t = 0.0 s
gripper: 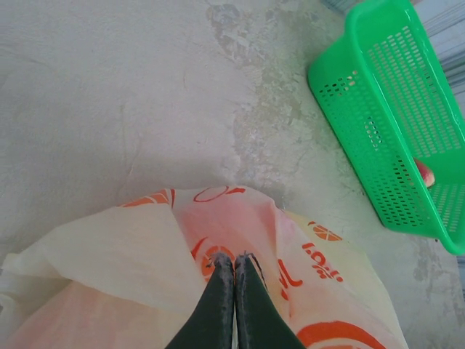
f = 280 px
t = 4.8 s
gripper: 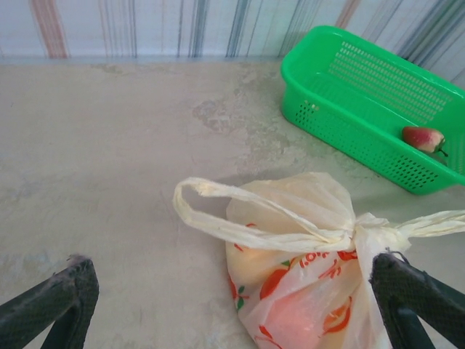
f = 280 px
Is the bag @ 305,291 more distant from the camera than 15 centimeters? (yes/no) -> yes
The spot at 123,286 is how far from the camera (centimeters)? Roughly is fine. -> I'd say 32 centimeters.
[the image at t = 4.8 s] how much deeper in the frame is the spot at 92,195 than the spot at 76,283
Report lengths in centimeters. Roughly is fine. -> The spot at 92,195 sits 29 centimeters further back.
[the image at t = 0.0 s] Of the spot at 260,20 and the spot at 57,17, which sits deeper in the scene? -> Looks like the spot at 260,20.
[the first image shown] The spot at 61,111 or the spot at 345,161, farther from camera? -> Farther: the spot at 345,161
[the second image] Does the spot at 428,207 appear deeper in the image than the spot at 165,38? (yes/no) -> no
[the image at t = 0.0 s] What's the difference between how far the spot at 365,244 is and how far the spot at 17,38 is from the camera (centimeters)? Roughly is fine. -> Roughly 22 centimeters.
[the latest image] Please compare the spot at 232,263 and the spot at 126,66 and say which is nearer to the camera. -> The spot at 232,263, I think.
